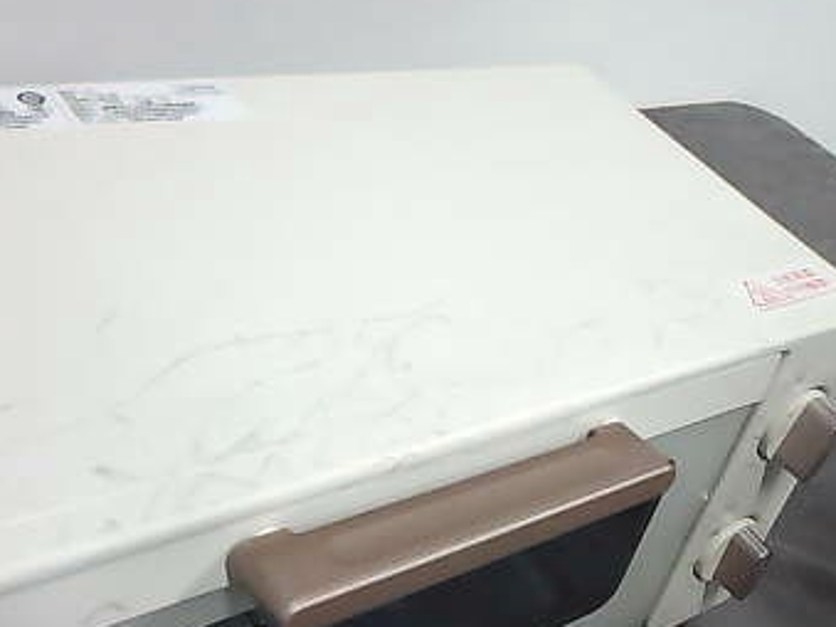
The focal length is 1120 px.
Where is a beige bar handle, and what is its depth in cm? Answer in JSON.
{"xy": [314, 578], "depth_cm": 27.3}
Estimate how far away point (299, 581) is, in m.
0.27
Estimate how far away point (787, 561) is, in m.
0.62
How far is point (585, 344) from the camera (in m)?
0.36
